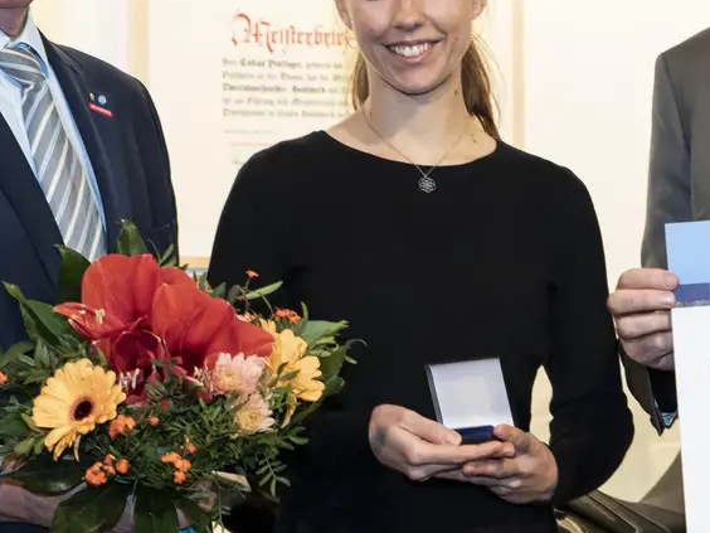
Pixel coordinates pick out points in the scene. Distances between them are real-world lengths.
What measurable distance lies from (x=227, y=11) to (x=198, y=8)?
7 cm

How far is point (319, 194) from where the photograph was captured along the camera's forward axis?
250cm

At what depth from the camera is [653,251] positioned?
2.40 m

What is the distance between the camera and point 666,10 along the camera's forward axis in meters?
4.54

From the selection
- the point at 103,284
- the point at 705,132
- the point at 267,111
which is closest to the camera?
the point at 103,284

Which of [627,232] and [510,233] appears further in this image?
[627,232]

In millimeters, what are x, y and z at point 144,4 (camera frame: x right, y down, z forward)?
(-506, -630, 4152)

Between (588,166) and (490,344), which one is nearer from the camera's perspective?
(490,344)

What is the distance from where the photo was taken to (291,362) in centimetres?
202

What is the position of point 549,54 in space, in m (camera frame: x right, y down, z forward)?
(0.51, -0.55, 4.45)

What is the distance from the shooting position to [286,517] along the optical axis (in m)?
2.50

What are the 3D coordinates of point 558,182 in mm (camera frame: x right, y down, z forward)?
(309, -128, 2590)

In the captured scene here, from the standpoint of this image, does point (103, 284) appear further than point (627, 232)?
No

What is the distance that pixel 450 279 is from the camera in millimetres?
2459

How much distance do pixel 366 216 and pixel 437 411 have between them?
0.32 metres

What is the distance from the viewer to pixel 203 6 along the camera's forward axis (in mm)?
4197

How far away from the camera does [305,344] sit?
205 cm

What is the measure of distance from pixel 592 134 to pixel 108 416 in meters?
2.81

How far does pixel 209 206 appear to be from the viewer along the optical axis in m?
4.20

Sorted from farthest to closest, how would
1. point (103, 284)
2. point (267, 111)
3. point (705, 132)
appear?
point (267, 111) → point (705, 132) → point (103, 284)

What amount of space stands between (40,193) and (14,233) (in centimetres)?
7

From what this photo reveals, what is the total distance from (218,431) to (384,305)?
1.87 ft

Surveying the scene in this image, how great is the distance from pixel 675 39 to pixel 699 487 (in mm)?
2557
